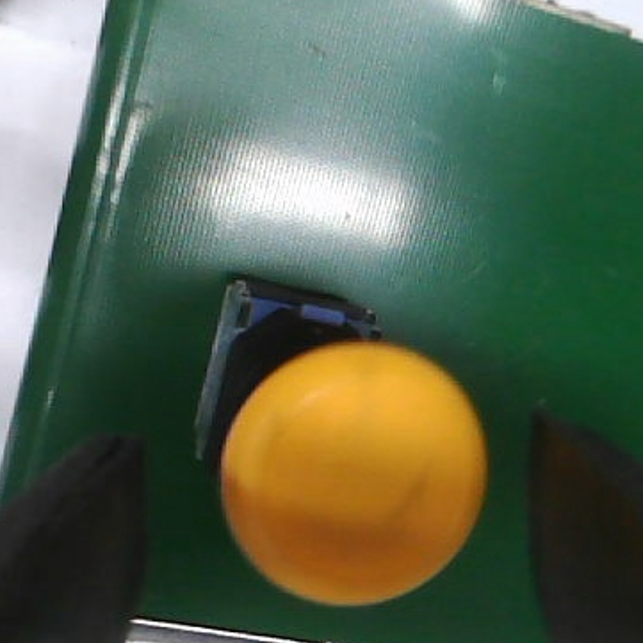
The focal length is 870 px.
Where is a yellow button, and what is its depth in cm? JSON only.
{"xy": [355, 455], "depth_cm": 13.7}
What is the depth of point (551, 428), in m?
0.117
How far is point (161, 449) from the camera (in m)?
0.189
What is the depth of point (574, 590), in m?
0.108
